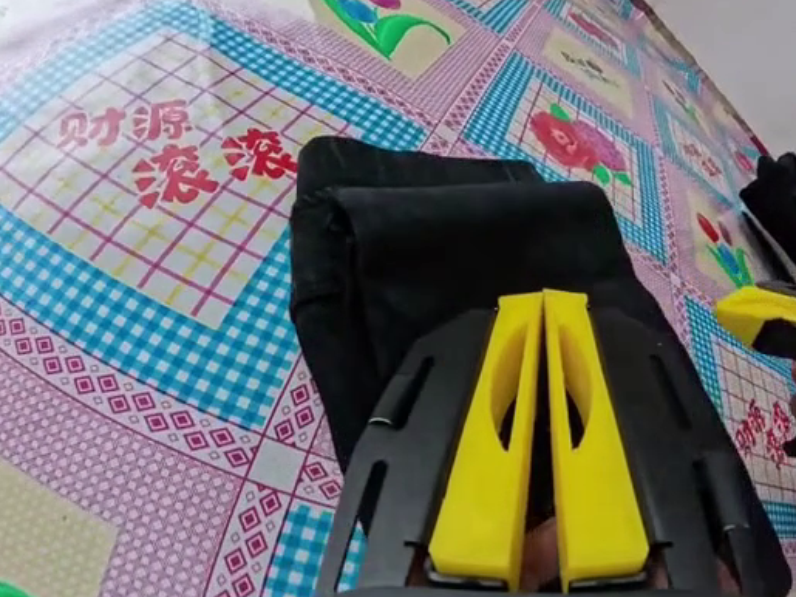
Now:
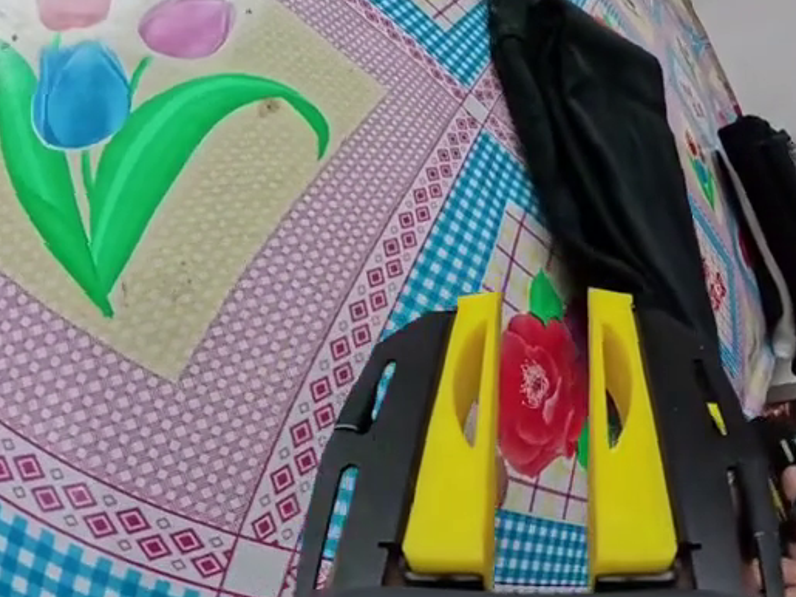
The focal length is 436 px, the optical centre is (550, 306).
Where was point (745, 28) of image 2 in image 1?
[739, 46]
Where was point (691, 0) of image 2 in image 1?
[672, 31]
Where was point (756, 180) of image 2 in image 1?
out of view
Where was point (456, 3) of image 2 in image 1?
[245, 249]
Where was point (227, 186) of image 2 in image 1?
out of view
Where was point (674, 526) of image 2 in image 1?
on the gripper
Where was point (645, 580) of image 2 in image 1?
on the gripper
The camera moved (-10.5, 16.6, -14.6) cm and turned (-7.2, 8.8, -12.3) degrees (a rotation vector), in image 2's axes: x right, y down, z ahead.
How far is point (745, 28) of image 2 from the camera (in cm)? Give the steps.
Match in image 1: (739, 46)
Lens distortion: too large to triangulate
Depth ≈ 134.2 cm
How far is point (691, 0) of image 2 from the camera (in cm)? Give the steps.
Match in image 1: (672, 31)
Lens distortion: too large to triangulate
Depth ≈ 140.8 cm
